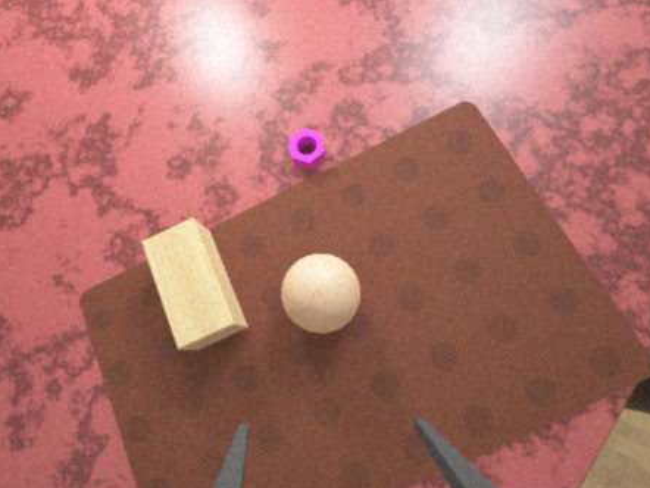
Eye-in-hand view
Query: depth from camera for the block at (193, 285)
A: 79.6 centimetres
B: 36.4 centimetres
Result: B
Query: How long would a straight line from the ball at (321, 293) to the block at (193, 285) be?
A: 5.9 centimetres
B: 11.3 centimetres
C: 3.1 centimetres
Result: B
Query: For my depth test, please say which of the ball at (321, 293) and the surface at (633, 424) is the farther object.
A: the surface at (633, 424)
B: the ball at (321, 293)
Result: A
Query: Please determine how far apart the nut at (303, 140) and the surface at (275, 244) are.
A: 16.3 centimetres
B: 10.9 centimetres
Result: B
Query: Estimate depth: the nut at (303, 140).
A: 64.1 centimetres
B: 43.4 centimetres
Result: B
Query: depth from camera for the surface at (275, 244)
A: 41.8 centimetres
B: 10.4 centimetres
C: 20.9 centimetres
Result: A
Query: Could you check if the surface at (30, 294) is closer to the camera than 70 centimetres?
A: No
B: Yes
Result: B
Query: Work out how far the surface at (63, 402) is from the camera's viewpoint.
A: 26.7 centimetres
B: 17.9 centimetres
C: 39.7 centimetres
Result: C
